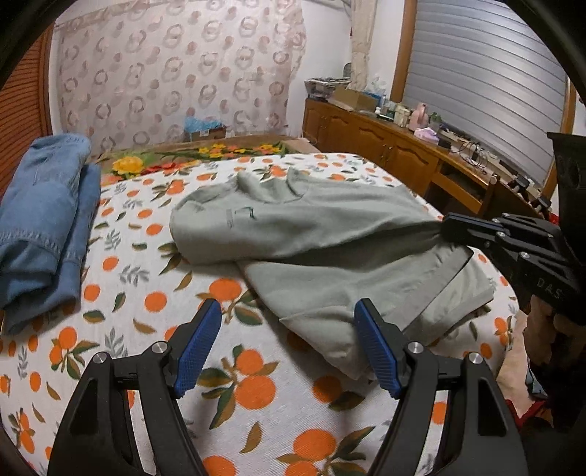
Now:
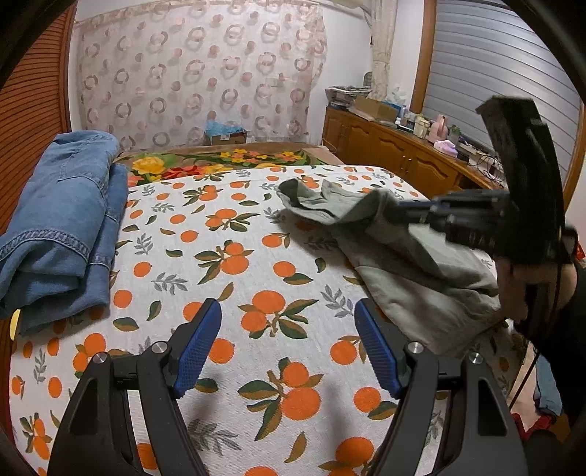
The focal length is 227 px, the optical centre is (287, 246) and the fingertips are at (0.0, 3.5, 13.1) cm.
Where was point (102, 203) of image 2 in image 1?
[72, 202]
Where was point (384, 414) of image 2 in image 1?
[346, 405]
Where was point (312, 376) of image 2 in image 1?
[267, 364]
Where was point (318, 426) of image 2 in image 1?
[273, 415]
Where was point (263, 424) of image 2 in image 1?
[217, 412]
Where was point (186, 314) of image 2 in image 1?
[147, 304]
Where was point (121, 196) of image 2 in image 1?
[93, 195]
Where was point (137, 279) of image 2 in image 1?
[105, 273]
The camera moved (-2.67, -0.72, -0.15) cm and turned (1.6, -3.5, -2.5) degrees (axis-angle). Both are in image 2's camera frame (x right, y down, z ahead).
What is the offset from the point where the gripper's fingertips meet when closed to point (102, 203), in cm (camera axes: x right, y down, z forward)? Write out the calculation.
In image 1: (72, 202)
Lens distortion: too large to triangulate
Depth by eye ≈ 17.3 cm
Right of the camera ≈ -19.0 cm
Down from the camera ≈ -4.4 cm
From the fingertips = (right, down, depth) - fingertips = (-19.0, -4.4, 17.3) - (0.0, 3.5, 13.1) = (-19.0, -7.9, 4.2) cm
Between the fingers? no
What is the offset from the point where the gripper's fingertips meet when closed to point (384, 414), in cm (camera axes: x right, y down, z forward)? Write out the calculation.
In image 1: (346, 405)
Lens distortion: too large to triangulate
Depth by eye ≈ 11.8 cm
Right of the camera ≈ 6.9 cm
Down from the camera ≈ 12.0 cm
From the fingertips = (right, down, depth) - fingertips = (6.9, 12.0, 11.8) - (0.0, 3.5, 13.1) = (6.9, 8.5, -1.3) cm
Between the fingers? no
